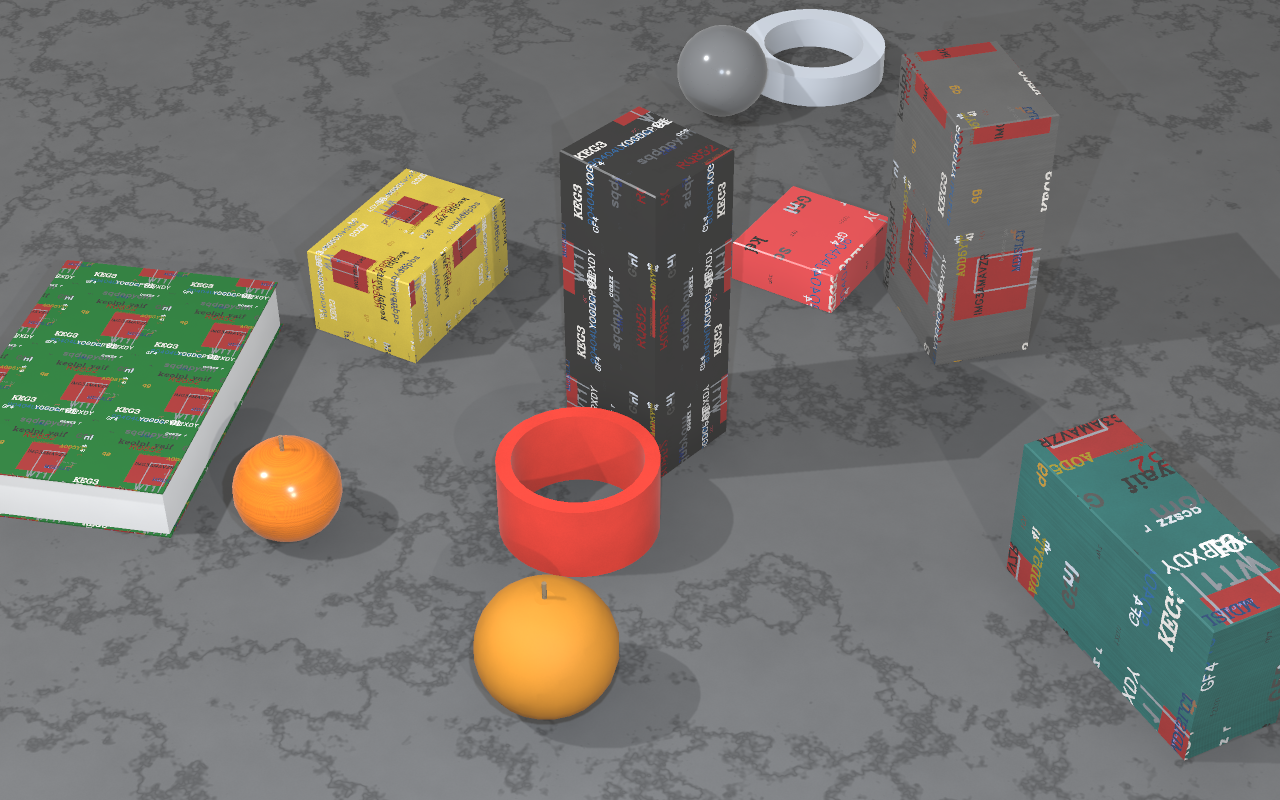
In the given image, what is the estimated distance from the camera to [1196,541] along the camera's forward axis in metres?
1.079

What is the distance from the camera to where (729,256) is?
1213 mm

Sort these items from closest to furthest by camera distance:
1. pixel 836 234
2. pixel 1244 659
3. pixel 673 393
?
pixel 1244 659, pixel 673 393, pixel 836 234

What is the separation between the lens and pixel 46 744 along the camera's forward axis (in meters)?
1.096

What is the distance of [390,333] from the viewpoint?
1.345m

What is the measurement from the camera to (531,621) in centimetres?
107.0

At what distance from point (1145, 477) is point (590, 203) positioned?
0.334 meters

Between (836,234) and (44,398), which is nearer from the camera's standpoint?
(44,398)

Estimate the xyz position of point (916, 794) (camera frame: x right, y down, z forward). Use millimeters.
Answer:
(139, 198, 1069)

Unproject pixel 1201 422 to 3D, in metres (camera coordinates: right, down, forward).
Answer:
(0.344, 0.014, 1.301)

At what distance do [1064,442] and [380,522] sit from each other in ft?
1.285

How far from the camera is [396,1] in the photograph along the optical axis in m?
1.732

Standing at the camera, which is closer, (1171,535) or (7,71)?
(1171,535)

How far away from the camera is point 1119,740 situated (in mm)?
1097

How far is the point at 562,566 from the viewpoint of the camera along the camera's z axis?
119.0cm

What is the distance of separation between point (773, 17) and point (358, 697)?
29.46 inches

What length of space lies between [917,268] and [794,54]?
370mm

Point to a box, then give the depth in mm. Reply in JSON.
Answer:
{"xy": [968, 200], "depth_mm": 1272}
